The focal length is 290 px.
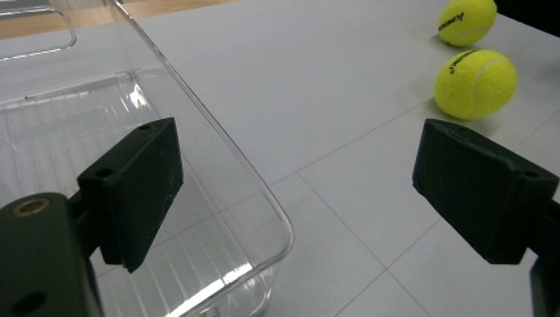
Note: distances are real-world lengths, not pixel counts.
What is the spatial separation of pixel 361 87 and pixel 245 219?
20.1 centimetres

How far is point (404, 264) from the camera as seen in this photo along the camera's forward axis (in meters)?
0.182

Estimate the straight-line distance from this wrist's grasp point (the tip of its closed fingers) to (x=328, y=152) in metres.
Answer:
0.136

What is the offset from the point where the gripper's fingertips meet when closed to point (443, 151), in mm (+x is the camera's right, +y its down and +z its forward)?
(44, 2, -22)

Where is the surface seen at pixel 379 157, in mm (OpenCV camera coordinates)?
(84, -1, 242)

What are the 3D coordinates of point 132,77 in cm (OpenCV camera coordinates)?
(-14.1, -7.8, 27.4)

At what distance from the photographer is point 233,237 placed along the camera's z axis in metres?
0.180

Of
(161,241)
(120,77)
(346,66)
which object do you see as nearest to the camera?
(161,241)

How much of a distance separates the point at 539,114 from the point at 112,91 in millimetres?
445

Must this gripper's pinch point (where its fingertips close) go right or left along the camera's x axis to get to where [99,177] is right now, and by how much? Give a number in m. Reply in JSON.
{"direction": "left", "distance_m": 0.045}

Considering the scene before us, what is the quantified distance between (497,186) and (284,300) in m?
0.126

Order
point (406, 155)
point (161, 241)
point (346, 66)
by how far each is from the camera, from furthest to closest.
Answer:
1. point (346, 66)
2. point (406, 155)
3. point (161, 241)

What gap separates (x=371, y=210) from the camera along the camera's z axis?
206 mm

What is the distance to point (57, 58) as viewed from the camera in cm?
27.9

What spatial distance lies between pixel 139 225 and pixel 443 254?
19.2 cm

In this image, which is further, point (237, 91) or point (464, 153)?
point (237, 91)

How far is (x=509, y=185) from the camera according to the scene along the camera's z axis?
0.065 meters

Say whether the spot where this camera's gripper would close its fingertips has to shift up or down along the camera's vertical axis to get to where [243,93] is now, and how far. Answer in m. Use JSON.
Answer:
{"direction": "up", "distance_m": 0.059}

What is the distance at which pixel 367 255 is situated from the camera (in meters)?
0.183

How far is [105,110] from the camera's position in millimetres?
239

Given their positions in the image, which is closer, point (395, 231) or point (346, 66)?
point (395, 231)

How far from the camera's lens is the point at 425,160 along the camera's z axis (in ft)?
0.306

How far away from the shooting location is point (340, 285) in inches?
6.62

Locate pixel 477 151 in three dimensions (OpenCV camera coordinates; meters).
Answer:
(0.051, -0.002, 0.074)

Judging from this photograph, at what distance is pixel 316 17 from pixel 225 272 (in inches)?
14.90

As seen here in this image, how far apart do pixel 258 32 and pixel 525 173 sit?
355mm
